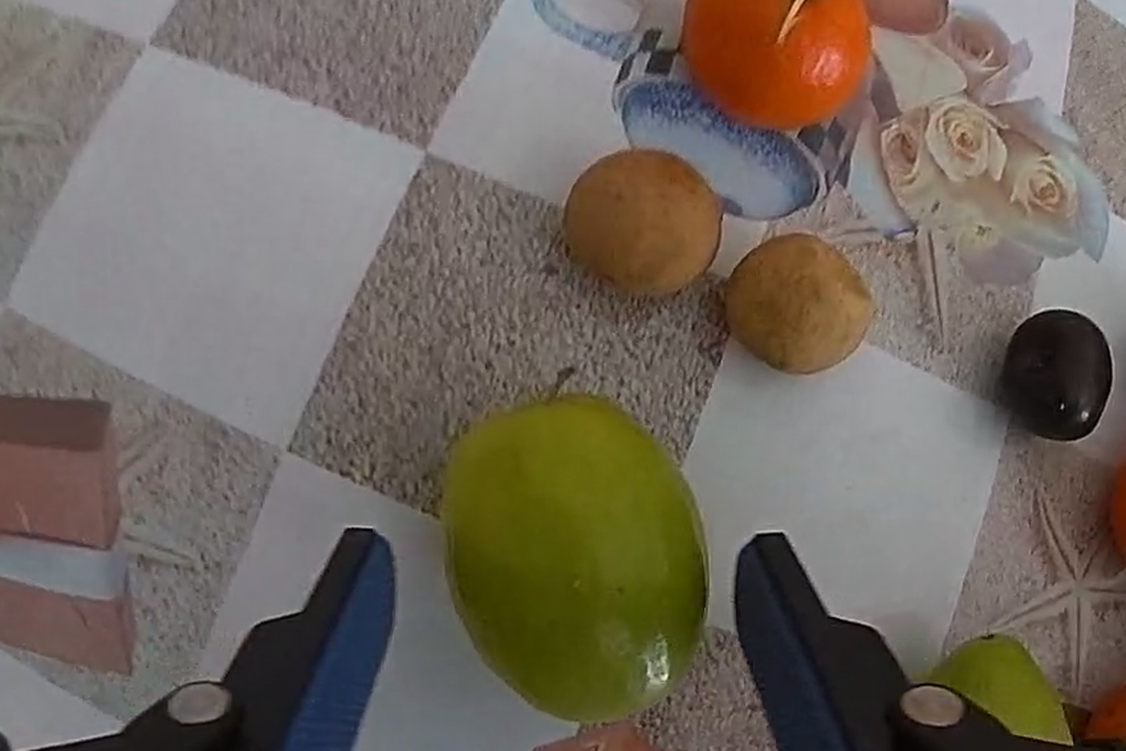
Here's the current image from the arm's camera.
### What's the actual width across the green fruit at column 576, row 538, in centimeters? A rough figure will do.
~4 cm.

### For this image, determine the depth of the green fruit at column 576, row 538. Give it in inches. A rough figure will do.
~4 in.

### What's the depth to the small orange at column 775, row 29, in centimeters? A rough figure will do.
~13 cm.

